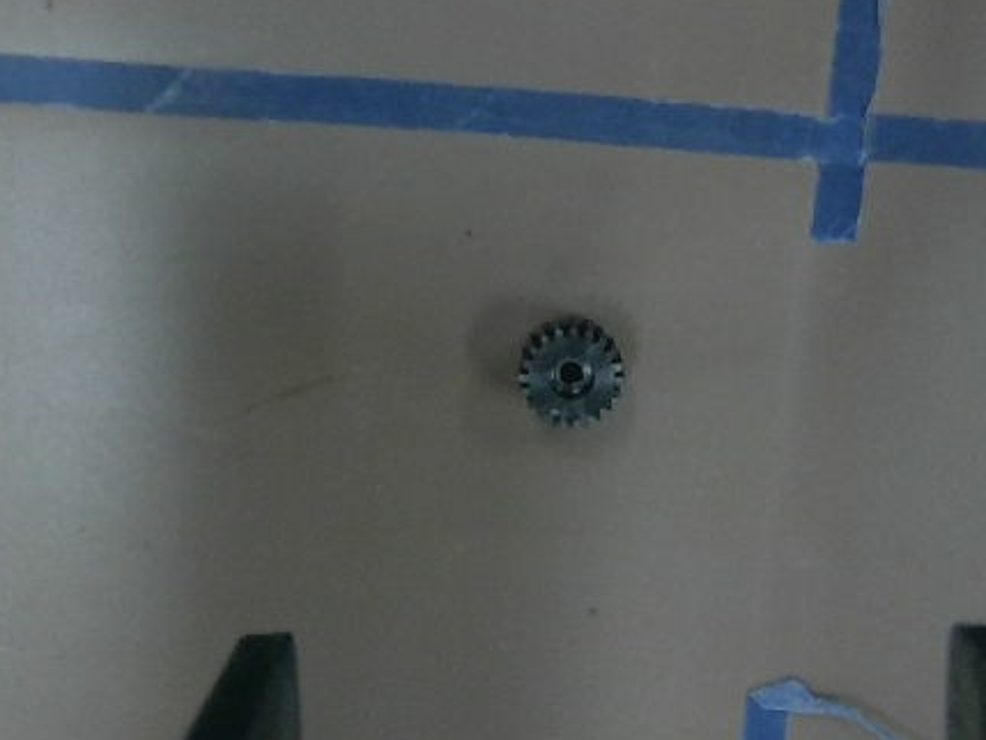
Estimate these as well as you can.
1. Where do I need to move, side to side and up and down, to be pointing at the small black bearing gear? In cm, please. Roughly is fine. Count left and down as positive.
(0, -3)
